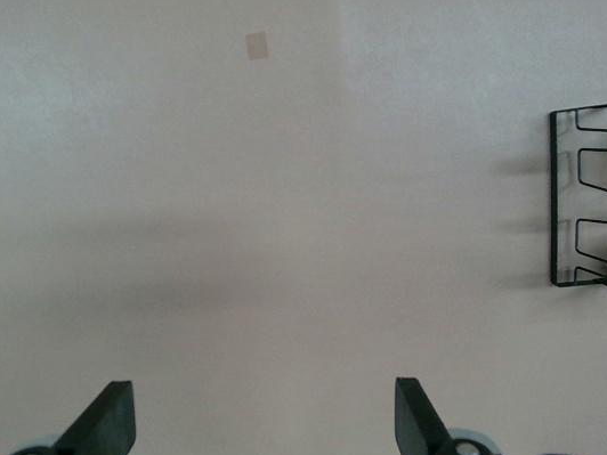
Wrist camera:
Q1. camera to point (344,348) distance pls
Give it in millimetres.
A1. The depth is 608 millimetres.

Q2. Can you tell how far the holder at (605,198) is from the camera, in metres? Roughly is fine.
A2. The holder at (605,198) sits about 0.57 metres away.

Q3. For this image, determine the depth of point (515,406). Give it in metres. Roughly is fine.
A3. About 0.63 metres.

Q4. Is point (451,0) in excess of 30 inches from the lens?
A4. no

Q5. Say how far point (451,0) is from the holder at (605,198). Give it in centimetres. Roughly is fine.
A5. 32 centimetres or so.

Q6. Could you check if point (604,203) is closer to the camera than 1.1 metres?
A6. yes

